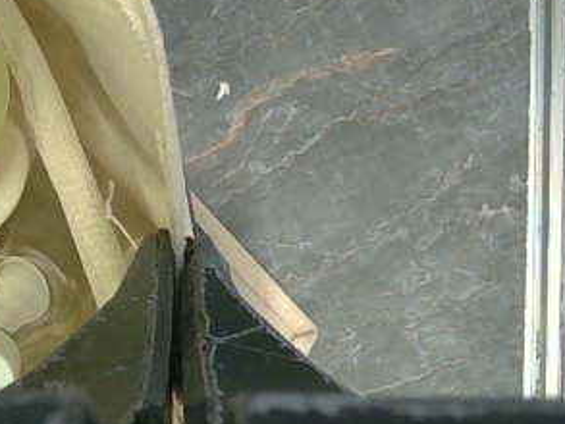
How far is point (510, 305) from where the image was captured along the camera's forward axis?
1.625ft

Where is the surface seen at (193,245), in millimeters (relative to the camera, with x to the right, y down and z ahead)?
(-16, 6, 133)

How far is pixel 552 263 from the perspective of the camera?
0.50 m

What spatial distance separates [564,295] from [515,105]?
0.14 metres

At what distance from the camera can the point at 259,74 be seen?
1.377ft

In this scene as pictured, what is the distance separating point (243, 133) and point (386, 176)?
0.295 feet

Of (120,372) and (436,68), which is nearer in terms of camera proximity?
(120,372)

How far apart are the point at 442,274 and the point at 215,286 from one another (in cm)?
38.1

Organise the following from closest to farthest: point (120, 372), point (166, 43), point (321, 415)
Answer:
1. point (321, 415)
2. point (120, 372)
3. point (166, 43)

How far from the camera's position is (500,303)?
0.49 metres

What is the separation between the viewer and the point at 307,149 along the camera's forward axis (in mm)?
437

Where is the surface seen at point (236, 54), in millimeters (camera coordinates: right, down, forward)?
(-26, -87, 414)

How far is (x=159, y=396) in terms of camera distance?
0.08 m

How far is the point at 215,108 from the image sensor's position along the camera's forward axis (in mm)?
418

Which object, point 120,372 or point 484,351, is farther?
point 484,351

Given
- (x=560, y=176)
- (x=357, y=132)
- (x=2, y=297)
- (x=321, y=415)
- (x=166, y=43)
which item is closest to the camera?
(x=321, y=415)

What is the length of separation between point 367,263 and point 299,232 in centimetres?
4.7

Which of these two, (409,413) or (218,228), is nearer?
(409,413)

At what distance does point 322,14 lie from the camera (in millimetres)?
421

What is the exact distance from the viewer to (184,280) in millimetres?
117

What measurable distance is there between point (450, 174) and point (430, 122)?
0.03 m

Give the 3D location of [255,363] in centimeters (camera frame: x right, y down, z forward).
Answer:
(-0.3, 1.7, 8.6)

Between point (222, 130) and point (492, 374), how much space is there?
23.8cm
